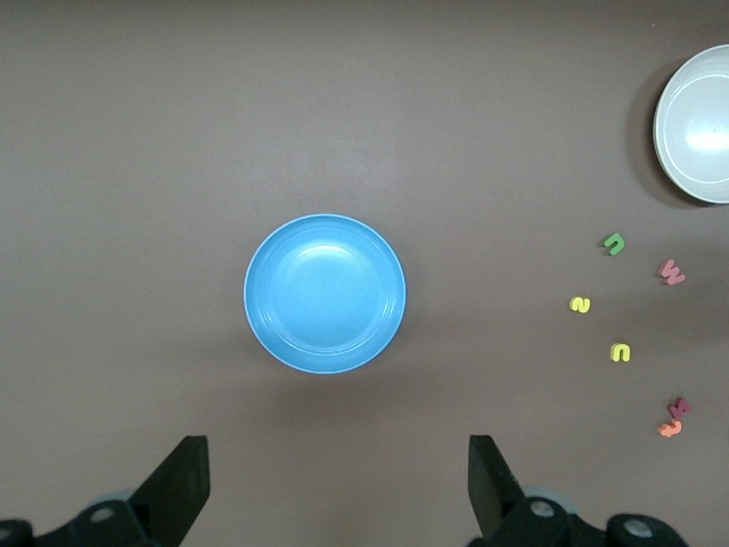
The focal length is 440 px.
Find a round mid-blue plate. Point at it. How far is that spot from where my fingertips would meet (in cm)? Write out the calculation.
Where the fingertips would meet: at (340, 445), depth ~ 16.4 cm
Round mid-blue plate: at (325, 278), depth ~ 55.7 cm
Forward = object depth - fingertip depth = 55.7 - 16.4 = 39.3 cm
Right of the fingertips ~ -4.4 cm
Down from the fingertips ~ -6.2 cm
Total distance = sqrt(forward**2 + right**2 + down**2) = sqrt(39.3**2 + (-4.4)**2 + (-6.2)**2) = 40.0 cm
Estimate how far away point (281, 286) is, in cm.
55.2
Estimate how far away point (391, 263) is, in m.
0.548
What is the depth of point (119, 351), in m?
0.551
